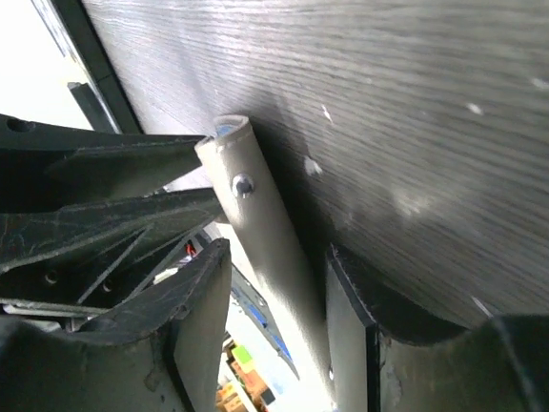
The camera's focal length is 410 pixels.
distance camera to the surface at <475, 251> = 8.5 cm
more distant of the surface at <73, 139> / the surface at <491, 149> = The surface at <73, 139>
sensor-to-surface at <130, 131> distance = 42.8 cm
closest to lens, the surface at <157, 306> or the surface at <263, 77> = The surface at <157, 306>
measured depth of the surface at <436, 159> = 8.1 cm
